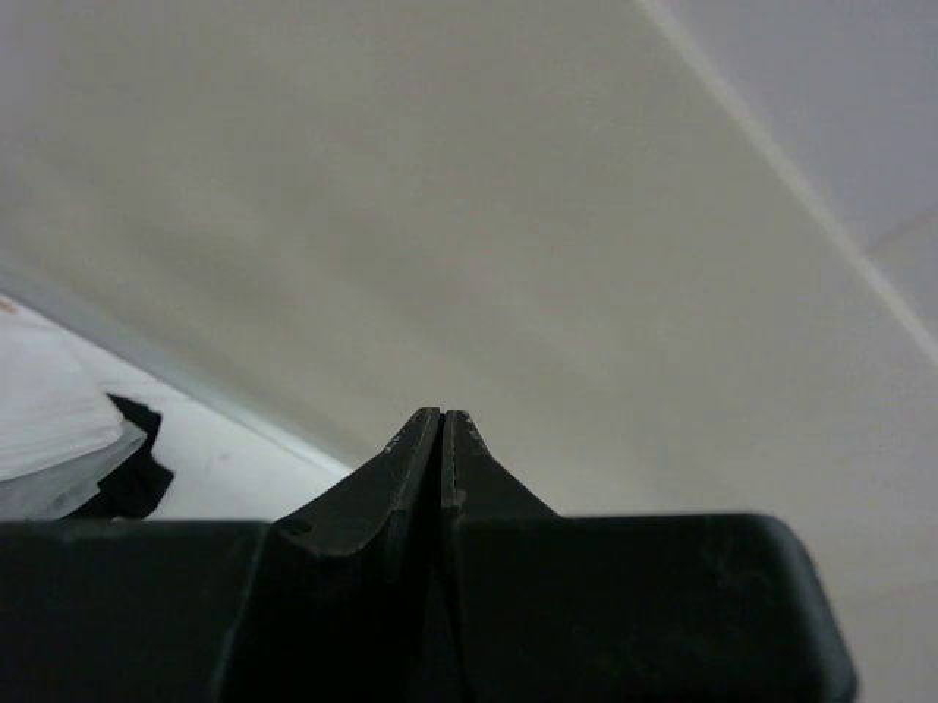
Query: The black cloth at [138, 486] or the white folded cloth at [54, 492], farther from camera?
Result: The black cloth
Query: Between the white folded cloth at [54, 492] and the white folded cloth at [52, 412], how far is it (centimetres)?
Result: 6.1 centimeters
